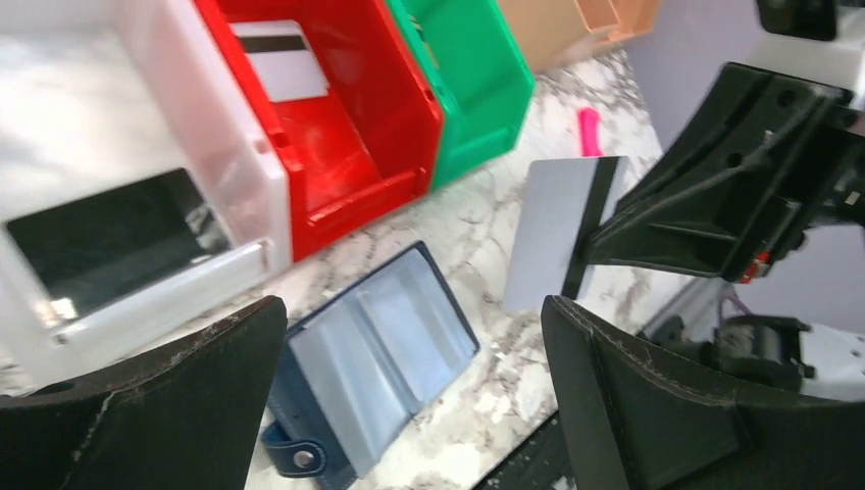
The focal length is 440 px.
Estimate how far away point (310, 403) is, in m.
0.25
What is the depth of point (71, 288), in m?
0.21
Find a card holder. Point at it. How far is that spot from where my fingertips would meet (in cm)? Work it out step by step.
Where the fingertips would meet: pixel (415, 306), depth ≈ 14.9 cm
Card holder: pixel (376, 352), depth ≈ 29.8 cm
Ahead = object depth − fingertip depth = 29.8 − 14.9 = 14.9 cm
Right of the fingertips ≈ -3.3 cm
Down from the fingertips ≈ 5.0 cm
Total distance = √(ahead² + right² + down²) = √(14.9² + (-3.3)² + 5.0²) = 16.1 cm
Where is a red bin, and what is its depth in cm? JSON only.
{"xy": [355, 137], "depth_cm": 33.6}
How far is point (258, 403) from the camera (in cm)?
12.4
